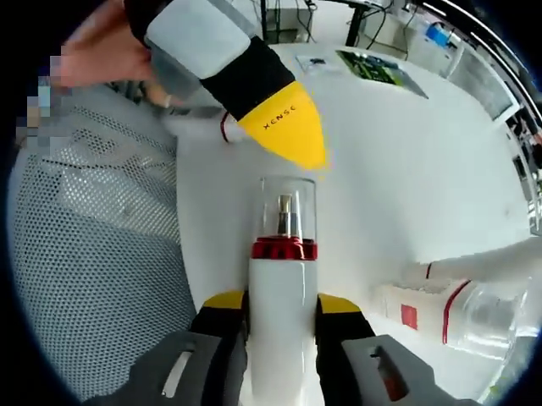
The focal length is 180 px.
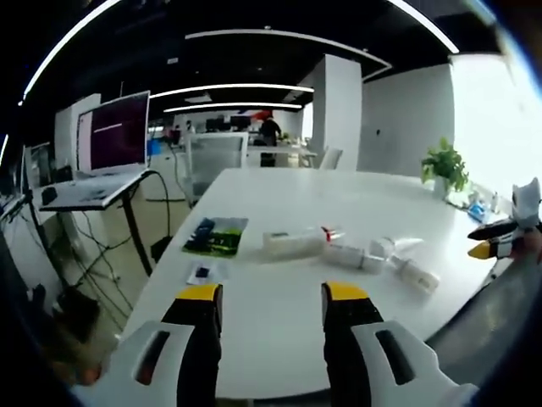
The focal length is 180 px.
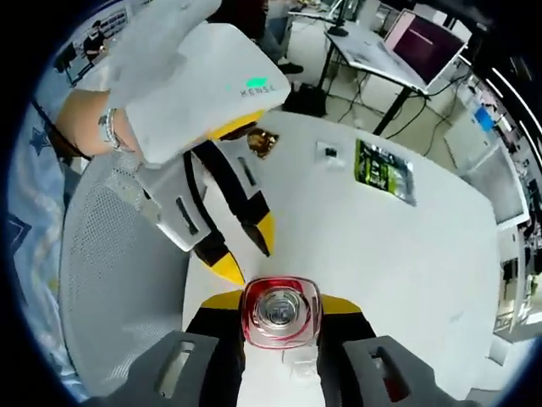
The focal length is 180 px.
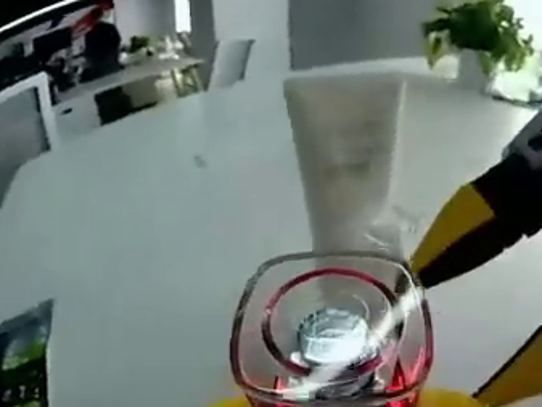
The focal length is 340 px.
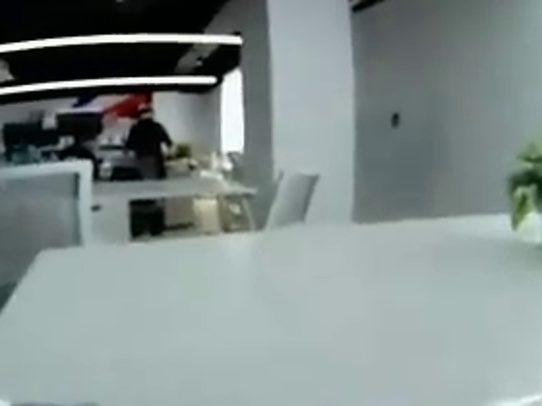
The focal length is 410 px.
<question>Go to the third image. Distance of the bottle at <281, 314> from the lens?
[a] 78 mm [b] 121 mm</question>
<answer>[a]</answer>
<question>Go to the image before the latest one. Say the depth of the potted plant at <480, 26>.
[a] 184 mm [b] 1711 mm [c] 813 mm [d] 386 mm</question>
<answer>[c]</answer>
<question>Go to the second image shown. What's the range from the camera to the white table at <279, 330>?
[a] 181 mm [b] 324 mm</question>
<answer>[a]</answer>
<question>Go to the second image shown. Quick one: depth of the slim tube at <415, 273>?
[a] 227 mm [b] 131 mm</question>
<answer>[a]</answer>
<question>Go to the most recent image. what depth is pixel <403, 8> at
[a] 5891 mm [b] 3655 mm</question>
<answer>[b]</answer>
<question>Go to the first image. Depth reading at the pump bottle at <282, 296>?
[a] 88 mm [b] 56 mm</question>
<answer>[a]</answer>
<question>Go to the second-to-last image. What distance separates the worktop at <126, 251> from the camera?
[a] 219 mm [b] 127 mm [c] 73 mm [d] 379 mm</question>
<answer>[d]</answer>
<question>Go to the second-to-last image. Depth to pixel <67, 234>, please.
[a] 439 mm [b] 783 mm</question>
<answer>[a]</answer>
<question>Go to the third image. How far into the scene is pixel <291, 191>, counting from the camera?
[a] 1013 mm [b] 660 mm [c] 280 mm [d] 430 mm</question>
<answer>[c]</answer>
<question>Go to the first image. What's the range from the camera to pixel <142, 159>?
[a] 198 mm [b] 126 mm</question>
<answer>[b]</answer>
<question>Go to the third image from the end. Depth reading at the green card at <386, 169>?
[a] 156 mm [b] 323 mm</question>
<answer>[b]</answer>
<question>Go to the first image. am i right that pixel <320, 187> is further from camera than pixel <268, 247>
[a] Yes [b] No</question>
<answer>[a]</answer>
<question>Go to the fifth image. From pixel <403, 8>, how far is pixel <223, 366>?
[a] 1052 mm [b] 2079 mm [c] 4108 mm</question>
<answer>[c]</answer>
